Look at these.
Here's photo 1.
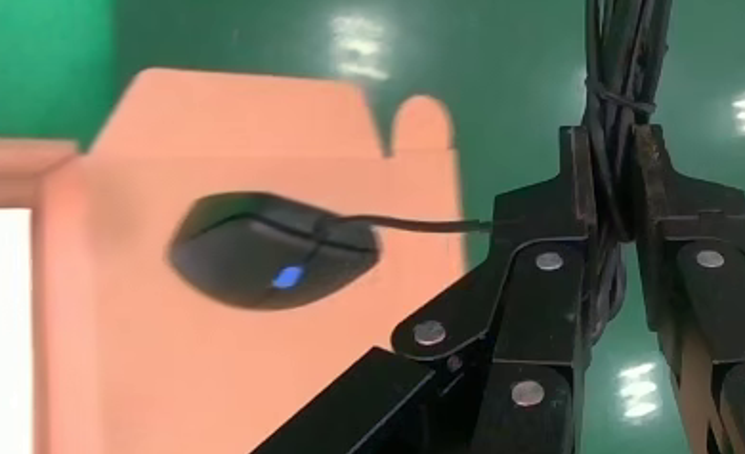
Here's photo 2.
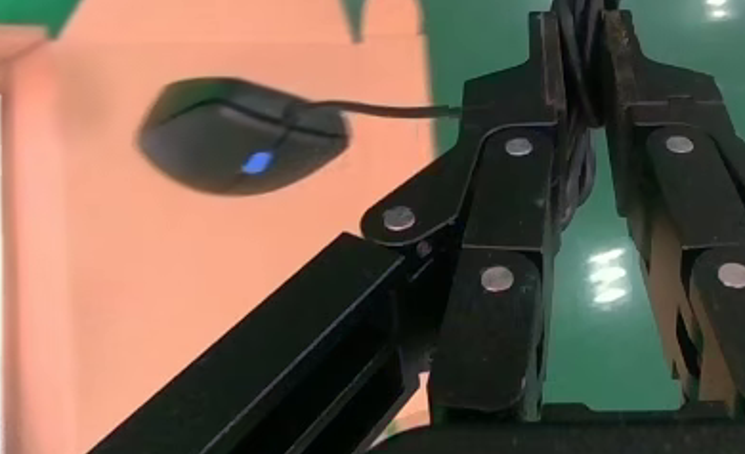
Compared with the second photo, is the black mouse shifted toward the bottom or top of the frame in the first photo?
bottom
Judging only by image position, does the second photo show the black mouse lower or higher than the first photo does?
higher
